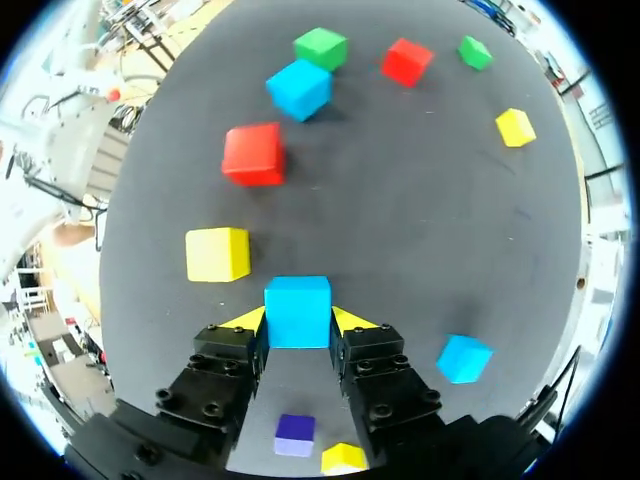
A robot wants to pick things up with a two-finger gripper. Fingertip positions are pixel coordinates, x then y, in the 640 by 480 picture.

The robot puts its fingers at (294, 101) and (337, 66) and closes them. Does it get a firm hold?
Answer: No

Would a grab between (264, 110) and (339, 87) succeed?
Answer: Yes

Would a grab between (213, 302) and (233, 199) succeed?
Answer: Yes

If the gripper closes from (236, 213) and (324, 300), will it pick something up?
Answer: No

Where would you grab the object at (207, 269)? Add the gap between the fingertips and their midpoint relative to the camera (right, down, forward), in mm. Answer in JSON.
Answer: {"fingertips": [[218, 215], [236, 294]], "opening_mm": 54, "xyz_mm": [-53, 14, 132]}

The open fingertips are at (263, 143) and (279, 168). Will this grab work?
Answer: No

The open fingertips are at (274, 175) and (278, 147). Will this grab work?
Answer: No

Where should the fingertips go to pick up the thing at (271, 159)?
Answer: [[216, 166], [310, 167]]

